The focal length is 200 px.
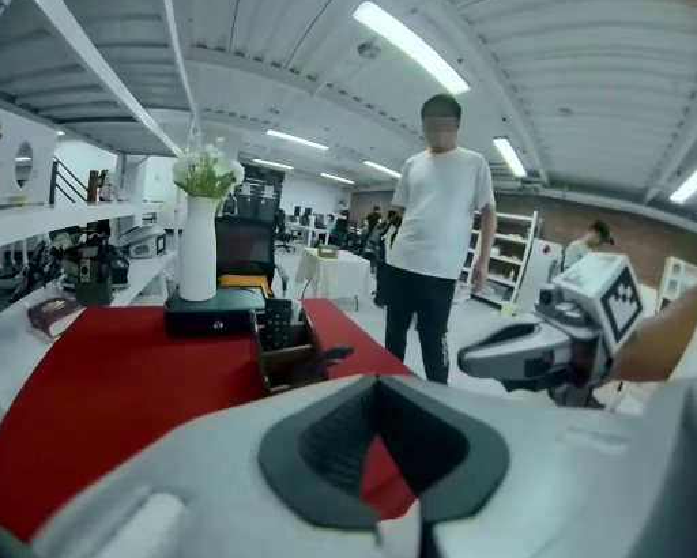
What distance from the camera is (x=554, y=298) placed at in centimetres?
15.2

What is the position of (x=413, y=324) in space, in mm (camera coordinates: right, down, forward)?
(777, 559, 2378)

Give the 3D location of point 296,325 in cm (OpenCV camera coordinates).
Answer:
(-9.5, 8.5, 36.4)

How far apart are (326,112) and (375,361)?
390.1 centimetres

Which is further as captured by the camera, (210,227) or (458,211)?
(458,211)

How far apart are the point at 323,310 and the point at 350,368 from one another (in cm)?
28.6

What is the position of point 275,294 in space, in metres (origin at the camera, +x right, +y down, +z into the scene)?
(-0.965, 0.208, 2.670)

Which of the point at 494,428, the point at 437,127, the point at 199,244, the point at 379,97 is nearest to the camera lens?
the point at 494,428

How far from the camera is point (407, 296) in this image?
39.36 inches

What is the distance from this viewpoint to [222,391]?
1.009 feet

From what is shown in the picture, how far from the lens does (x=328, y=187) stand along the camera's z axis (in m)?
5.350

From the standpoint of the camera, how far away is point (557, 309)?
0.468 ft

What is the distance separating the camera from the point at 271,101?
2.685 metres

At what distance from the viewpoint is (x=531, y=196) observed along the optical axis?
3.128 meters

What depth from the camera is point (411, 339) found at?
2.056m

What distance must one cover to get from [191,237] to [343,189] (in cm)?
556.7

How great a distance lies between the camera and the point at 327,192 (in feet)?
17.619

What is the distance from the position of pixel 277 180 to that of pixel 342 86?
3666mm

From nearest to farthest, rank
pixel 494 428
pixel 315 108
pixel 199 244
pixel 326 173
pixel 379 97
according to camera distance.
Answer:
pixel 494 428 < pixel 199 244 < pixel 379 97 < pixel 315 108 < pixel 326 173

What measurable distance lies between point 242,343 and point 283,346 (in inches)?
7.00

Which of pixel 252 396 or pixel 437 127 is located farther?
pixel 437 127

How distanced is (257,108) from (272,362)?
14.505 feet

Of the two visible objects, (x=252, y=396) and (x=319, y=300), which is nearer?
(x=252, y=396)
